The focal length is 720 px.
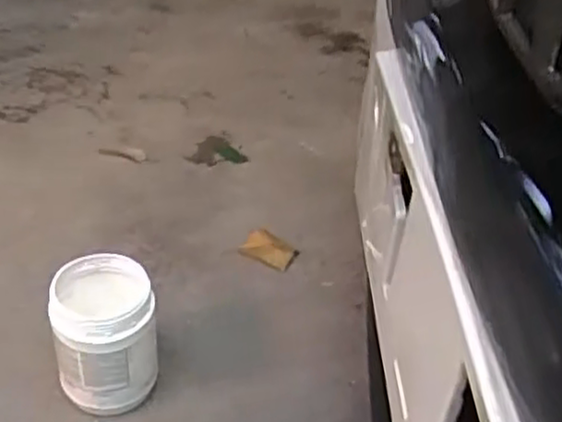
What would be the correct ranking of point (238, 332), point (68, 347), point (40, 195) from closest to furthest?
point (68, 347), point (238, 332), point (40, 195)

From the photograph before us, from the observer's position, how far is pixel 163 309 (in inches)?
31.45

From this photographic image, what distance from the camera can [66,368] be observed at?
25.81 inches

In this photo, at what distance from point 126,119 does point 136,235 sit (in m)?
0.301

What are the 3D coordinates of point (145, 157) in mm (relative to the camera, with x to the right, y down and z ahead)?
(-210, -83, 1098)

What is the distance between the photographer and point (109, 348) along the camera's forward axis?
63.4cm

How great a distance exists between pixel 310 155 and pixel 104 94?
0.372 meters

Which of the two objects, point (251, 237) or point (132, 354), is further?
point (251, 237)

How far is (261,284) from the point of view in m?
0.871

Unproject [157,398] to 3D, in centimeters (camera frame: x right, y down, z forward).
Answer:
(-12.5, 19.0, 71.9)

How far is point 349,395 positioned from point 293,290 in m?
0.164

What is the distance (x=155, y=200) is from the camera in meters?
1.006

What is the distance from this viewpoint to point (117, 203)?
3.073 ft

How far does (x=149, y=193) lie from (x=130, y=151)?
0.283 feet

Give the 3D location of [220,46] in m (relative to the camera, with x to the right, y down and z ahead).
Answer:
(-0.125, -0.335, 1.465)

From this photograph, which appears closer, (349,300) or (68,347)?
(68,347)

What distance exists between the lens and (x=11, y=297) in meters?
0.800

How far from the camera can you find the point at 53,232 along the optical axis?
0.880 metres

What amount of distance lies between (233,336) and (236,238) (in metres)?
0.137

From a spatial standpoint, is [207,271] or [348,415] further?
[207,271]

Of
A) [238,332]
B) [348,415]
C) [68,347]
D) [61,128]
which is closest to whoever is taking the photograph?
[68,347]

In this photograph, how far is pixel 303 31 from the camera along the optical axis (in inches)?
56.39

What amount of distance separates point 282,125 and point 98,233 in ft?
1.354
